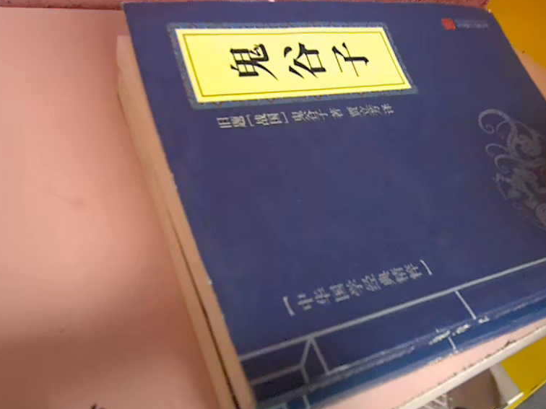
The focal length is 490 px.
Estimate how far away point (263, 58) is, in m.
0.17
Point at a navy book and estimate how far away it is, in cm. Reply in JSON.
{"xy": [388, 204], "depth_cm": 15.2}
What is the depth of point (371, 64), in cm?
19.2
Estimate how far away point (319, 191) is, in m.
0.15
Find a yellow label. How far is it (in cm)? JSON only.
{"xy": [320, 60], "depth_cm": 18.3}
